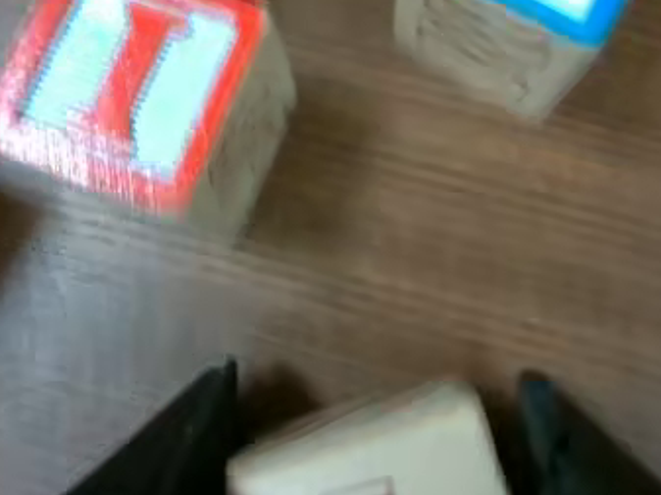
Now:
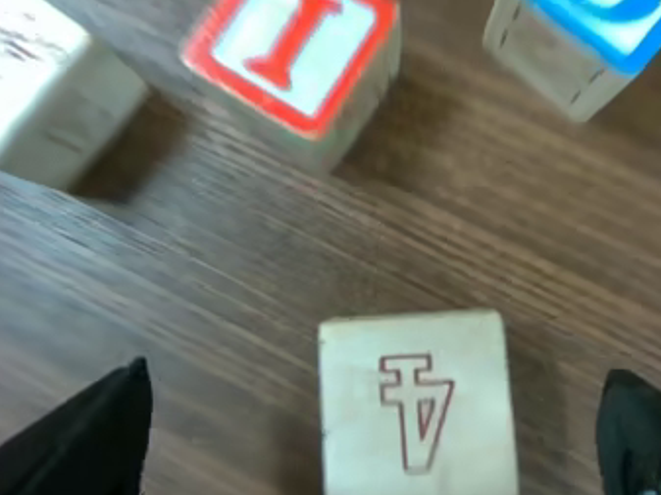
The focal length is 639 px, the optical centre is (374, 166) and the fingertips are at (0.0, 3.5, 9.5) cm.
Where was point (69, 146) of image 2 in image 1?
out of view
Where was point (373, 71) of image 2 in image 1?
[253, 102]
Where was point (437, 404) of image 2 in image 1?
out of view
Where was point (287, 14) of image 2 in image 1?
[115, 46]
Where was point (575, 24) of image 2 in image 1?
out of view
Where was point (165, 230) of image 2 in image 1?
[27, 365]
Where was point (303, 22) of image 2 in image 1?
[139, 53]
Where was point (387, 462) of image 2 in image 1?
out of view
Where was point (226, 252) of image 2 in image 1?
[113, 378]
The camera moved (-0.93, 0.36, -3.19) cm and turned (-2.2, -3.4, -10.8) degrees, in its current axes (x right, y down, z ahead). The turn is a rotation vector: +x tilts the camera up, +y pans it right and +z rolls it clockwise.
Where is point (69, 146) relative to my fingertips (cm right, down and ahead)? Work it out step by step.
Same point in image 1: out of view, so can't triangulate
Estimated depth ≈ 12.9 cm
Right of the camera = (x - centre x) * depth / focal length = (69 - 374) * 12.9 / 639 = -6.2 cm
Down from the camera = (y - centre y) * depth / focal length = (146 - 166) * 12.9 / 639 = -0.4 cm
Offset = (right, down, depth) - fingertips = (-6.2, -0.4, 12.9) - (0.0, 3.5, 9.5) = (-6.2, -3.9, 3.4) cm
Would the fingertips close on that exact spot? no
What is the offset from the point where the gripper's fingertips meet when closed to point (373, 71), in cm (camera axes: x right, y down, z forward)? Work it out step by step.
Same point in image 1: (253, 102)
Lens distortion: small
Without the rotation = (253, 102) rotated by (2.2, 3.4, 10.8) degrees = (307, 60)
Shift in x = 307 - 373 = -66 px
Pixels from centre = 307 - 374 = -67 px
Depth = (focal length * move right - pixels from centre * move ahead) / shift = (639 * (-0.93) - (-67) * (-3.19)) / (-66) = (-594.27 - 213.73) / (-66) = -808 / (-66) = 12.2 cm
Right of the camera = (x - centre x) * depth / focal length = (373 - 374) * 12.2 / 639 = 0.0 cm
Down from the camera = (y - centre y) * depth / focal length = (71 - 166) * 12.2 / 639 = -1.8 cm
Offset = (right, down, depth) - fingertips = (0.0, -1.8, 12.2) - (0.0, 3.5, 9.5) = (0.0, -5.3, 2.7) cm
Would the fingertips close on that exact spot? no
